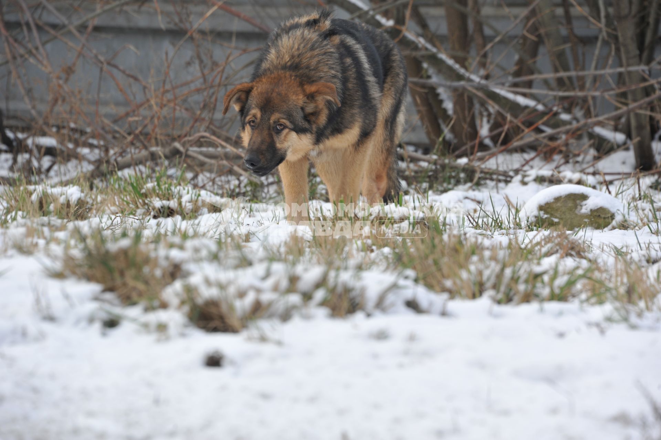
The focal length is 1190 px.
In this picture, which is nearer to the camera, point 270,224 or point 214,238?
point 214,238

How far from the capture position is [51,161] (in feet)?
55.2

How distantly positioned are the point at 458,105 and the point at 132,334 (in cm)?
1292

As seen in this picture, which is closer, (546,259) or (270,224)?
(546,259)

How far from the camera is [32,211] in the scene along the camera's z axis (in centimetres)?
716

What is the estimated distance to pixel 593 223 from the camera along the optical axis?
907cm

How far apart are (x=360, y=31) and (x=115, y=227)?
3880 millimetres

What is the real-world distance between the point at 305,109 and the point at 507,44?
25.7 ft

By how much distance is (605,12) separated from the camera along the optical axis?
15.0m

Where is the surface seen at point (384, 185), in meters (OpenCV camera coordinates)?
(0.53, -0.33, 11.55)

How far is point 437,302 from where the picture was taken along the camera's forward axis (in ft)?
15.8

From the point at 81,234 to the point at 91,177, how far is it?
27.3 feet

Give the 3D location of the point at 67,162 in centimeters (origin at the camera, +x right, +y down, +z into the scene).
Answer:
(-347, -76, 1563)

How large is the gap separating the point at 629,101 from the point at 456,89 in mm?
2275

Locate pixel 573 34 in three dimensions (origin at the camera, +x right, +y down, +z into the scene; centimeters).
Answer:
(339, -258, 1655)

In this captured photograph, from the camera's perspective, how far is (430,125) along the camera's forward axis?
56.5 feet

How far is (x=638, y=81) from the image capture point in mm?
14391

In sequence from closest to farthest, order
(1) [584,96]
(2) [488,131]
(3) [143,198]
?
(3) [143,198] → (1) [584,96] → (2) [488,131]

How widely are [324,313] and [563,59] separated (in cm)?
1204

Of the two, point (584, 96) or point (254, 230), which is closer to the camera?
point (254, 230)

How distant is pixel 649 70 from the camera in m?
16.2

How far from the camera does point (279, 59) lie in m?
9.41

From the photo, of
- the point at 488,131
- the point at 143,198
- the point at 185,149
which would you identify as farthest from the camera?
the point at 488,131
